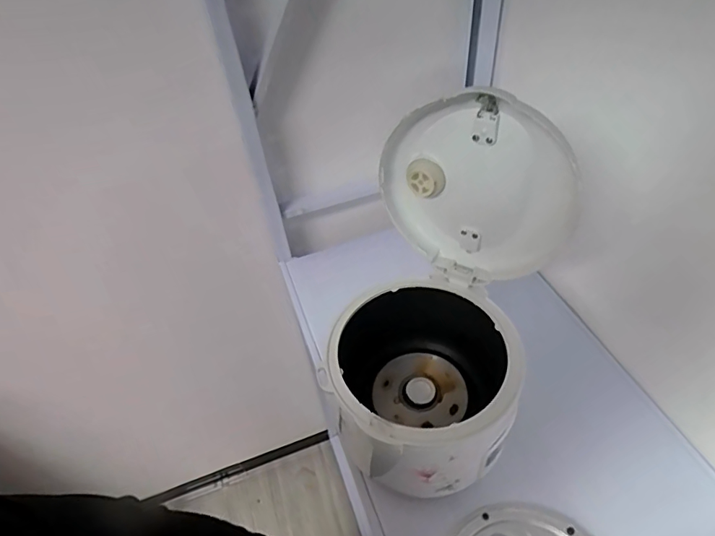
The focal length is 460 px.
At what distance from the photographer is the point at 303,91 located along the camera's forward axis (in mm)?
693

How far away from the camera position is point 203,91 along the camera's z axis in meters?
0.56

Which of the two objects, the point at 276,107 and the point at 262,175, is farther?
the point at 262,175

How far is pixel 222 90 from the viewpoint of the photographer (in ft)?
1.87

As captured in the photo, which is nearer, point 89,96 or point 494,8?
point 89,96

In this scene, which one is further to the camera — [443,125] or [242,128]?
[242,128]

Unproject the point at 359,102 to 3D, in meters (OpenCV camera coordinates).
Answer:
(0.003, -0.277, 0.775)

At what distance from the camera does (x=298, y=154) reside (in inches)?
32.03

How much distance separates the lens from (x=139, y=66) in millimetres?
219

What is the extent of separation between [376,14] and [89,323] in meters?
0.62

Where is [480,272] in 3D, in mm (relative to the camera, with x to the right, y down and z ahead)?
(144, 6, 543)

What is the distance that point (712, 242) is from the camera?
571 millimetres

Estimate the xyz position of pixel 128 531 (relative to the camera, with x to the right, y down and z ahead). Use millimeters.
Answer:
(-188, 217, 382)

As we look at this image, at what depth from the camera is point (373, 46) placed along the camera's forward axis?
712 millimetres

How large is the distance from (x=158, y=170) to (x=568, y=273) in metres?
0.55

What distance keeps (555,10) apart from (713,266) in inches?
15.83

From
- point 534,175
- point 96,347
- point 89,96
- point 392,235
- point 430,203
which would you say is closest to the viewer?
point 89,96

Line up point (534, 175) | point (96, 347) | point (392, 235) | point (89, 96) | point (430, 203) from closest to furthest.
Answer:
point (89, 96) < point (534, 175) < point (430, 203) < point (96, 347) < point (392, 235)

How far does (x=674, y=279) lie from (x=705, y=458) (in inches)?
8.70

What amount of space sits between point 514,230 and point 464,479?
276mm

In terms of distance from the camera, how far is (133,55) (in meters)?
0.20

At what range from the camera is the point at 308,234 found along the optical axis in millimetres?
919

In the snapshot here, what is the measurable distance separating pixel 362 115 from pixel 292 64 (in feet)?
0.61
